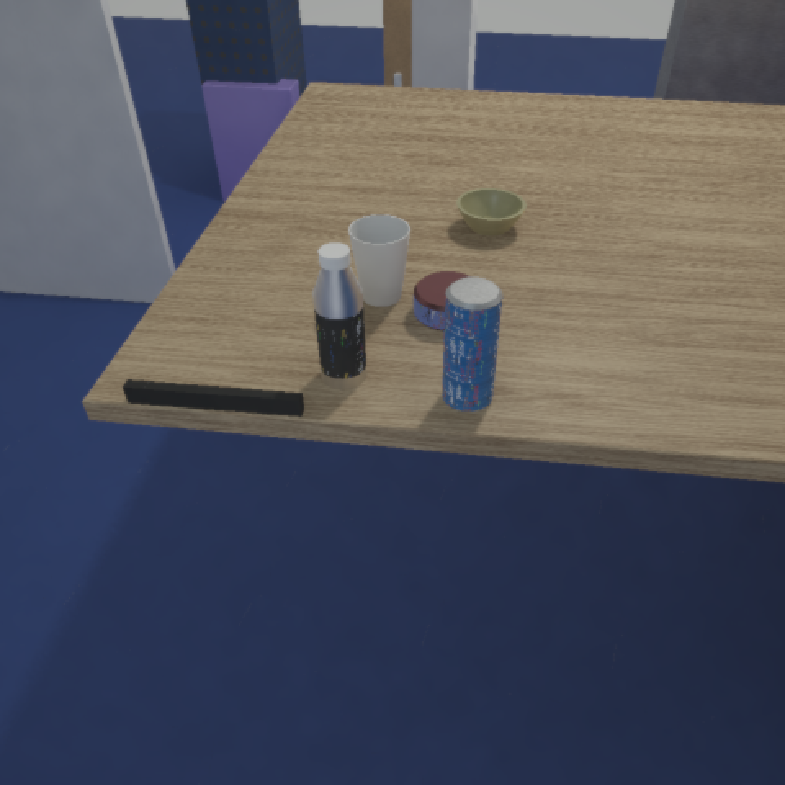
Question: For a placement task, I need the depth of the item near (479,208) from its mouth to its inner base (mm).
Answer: 34 mm

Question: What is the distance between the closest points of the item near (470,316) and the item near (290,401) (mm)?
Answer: 143 mm

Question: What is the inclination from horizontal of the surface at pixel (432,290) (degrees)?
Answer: 0°

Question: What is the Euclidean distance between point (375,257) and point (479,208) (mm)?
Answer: 291 mm

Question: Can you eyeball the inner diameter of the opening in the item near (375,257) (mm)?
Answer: 69 mm

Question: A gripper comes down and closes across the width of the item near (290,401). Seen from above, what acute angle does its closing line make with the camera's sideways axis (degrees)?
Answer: 81°

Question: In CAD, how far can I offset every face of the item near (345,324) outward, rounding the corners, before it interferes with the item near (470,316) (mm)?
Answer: 86 mm

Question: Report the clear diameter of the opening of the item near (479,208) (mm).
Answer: 89 mm

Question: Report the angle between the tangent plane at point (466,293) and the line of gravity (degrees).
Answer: 89°

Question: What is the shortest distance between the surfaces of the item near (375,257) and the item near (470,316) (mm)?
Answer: 153 mm

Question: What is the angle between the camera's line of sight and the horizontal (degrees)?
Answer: 41°

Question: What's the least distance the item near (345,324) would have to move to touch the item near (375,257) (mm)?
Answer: 99 mm

